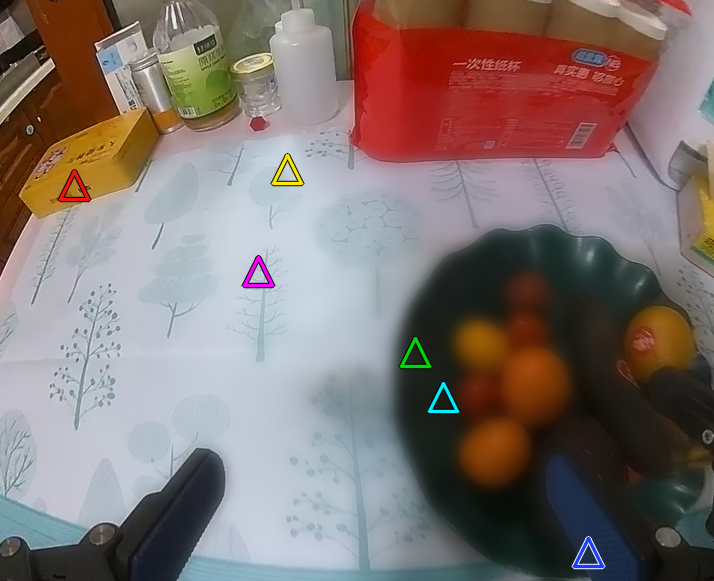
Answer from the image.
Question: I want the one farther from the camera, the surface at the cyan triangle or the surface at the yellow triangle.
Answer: surface at the yellow triangle

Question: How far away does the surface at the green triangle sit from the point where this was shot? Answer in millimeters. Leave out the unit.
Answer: 224

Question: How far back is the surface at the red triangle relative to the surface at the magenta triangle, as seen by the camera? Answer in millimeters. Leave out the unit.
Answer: 60

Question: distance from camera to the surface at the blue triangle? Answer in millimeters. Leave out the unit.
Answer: 66

